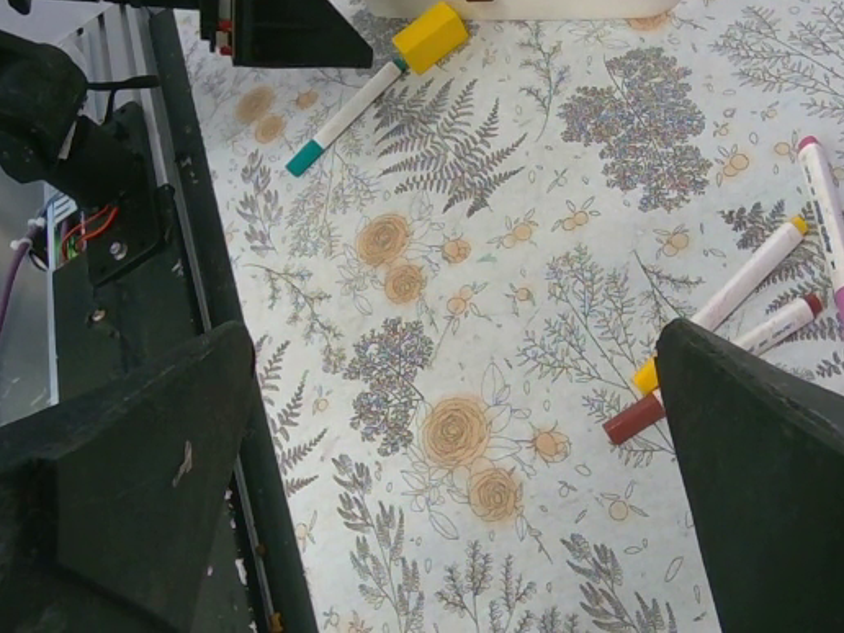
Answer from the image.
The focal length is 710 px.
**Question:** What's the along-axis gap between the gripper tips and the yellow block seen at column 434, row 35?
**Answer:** 380 mm

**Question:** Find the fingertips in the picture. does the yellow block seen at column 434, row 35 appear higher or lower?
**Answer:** Higher

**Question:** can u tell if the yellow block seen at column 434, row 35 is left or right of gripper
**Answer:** Left

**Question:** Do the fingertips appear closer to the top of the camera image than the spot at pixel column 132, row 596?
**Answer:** Yes

